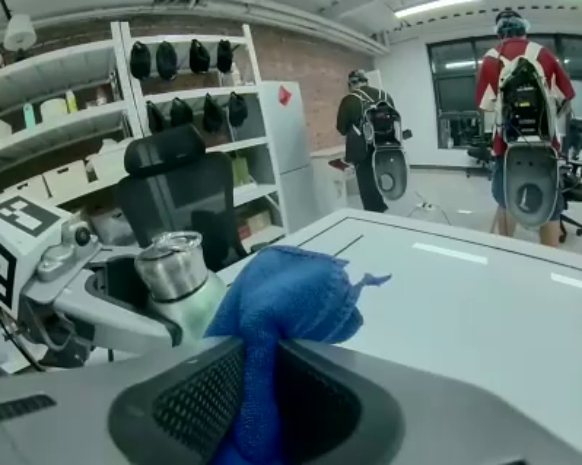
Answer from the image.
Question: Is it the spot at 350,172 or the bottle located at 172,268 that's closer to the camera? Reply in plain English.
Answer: The bottle located at 172,268 is the nearer one.

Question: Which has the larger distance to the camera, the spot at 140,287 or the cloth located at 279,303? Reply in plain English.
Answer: The spot at 140,287 is deeper.

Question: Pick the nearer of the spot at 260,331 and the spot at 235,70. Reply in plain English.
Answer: Should be the spot at 260,331.

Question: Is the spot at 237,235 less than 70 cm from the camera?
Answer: No.

